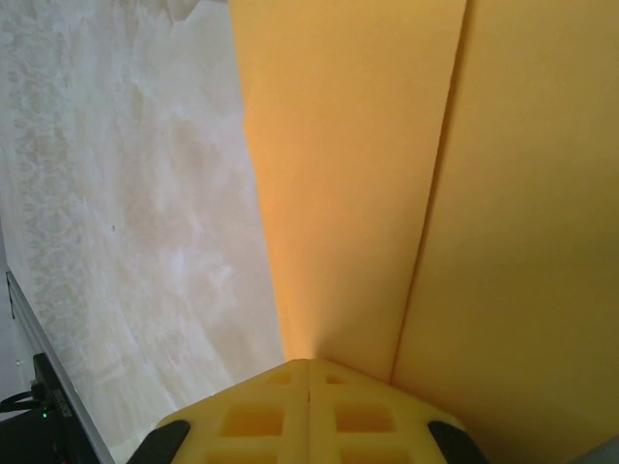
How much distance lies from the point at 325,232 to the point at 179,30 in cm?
8.2

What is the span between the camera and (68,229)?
25.1cm

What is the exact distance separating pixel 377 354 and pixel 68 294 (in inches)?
10.97

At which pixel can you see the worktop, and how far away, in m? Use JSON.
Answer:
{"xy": [126, 193], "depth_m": 0.167}

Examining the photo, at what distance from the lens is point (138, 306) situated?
17.7 centimetres

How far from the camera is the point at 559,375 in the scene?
58 millimetres

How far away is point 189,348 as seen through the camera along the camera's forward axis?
146mm

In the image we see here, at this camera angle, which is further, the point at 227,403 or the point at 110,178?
the point at 110,178

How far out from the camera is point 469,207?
62mm

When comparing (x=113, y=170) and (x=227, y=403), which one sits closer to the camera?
(x=227, y=403)

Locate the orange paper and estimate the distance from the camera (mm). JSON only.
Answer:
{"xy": [387, 175], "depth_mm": 71}

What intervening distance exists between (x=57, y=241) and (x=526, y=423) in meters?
0.311

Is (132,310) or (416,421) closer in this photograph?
(416,421)

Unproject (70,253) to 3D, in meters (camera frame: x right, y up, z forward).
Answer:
(-0.163, -0.012, 0.256)

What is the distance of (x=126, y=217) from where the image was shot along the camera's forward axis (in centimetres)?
17.2

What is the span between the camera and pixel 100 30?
0.528 ft

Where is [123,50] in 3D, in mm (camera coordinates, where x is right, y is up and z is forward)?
(-73, 72, 147)

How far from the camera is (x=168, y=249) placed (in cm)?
14.5

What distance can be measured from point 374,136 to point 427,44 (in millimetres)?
17
